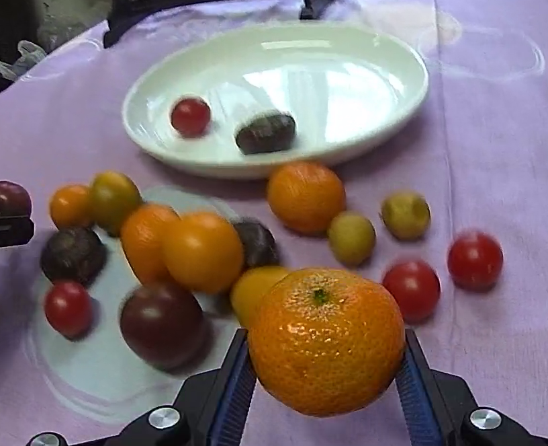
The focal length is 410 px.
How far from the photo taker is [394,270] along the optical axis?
0.186 m

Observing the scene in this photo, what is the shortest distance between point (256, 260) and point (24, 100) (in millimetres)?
486

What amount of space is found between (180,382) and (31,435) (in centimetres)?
9.4

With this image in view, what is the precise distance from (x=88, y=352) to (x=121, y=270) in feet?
0.192

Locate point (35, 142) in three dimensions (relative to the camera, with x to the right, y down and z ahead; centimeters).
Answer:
(-26.4, -8.9, 39.6)

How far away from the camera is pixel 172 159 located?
25.8cm

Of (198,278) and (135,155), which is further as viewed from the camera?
(135,155)

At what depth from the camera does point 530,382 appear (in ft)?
0.485

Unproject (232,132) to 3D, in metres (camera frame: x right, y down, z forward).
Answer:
(-0.033, -0.071, 0.321)

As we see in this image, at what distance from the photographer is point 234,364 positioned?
0.099 m

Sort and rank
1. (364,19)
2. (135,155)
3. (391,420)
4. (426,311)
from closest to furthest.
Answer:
(391,420) < (426,311) < (135,155) < (364,19)

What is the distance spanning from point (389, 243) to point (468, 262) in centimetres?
5.2

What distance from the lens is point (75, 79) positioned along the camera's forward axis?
1.641ft

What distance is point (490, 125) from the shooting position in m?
0.283

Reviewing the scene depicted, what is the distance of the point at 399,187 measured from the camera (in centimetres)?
25.5

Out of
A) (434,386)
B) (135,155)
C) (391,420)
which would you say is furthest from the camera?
(135,155)

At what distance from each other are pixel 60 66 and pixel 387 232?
576 mm

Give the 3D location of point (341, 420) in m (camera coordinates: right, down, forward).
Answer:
(0.027, 0.083, 0.159)

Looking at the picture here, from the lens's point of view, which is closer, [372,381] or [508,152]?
[372,381]

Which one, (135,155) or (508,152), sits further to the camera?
(135,155)

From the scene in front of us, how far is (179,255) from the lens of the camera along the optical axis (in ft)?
0.612

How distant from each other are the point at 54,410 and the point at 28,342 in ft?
0.179

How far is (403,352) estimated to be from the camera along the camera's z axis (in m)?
0.101
